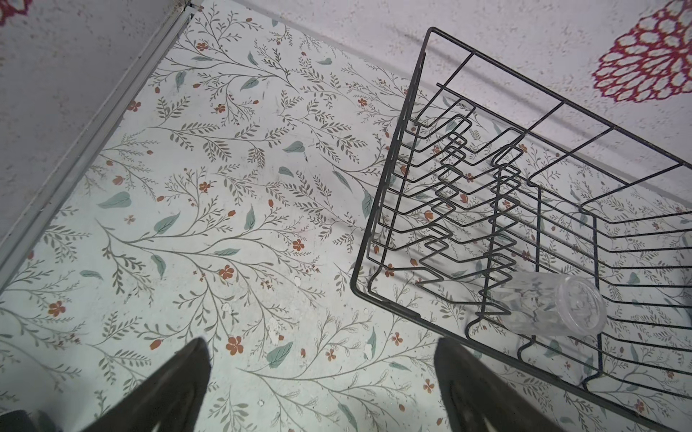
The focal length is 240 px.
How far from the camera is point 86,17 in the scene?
0.306m

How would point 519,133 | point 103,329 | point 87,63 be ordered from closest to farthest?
1. point 103,329
2. point 87,63
3. point 519,133

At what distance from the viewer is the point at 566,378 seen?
0.337 meters

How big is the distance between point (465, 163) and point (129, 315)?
1.606 feet

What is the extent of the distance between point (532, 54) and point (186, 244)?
0.582 m

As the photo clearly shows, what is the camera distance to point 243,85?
1.202 feet

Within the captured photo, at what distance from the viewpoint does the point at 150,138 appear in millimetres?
315

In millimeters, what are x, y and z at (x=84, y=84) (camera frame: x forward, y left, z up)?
(328, 326, 165)

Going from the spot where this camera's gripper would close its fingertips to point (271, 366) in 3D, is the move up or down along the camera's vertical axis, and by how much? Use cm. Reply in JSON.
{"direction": "down", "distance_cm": 10.8}

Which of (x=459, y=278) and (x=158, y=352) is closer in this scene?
(x=158, y=352)

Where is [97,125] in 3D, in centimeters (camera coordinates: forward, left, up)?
(34.5, 32.4, 11.9)

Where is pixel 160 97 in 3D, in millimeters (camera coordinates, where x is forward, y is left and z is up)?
(333, 226, 150)

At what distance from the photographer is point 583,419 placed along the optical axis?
32.6 centimetres

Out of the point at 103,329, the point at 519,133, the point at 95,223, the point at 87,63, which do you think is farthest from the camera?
the point at 519,133

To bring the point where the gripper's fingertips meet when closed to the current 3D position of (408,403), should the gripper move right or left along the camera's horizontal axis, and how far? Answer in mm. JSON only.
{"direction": "right", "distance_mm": 101}

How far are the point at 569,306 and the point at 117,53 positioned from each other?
65.4 cm

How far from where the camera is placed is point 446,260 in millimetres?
352

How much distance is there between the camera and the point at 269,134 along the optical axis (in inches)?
13.82

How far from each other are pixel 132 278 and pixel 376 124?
0.383 m

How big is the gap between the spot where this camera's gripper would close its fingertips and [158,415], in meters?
0.053

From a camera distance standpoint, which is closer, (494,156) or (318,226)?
(318,226)

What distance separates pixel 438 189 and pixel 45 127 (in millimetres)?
536

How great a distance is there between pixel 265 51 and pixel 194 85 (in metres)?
0.125

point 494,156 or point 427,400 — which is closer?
point 427,400

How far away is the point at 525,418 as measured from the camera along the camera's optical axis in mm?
53

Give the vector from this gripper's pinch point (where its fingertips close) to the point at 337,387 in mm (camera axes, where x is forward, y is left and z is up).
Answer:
(183, -15, -135)

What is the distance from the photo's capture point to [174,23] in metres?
0.397
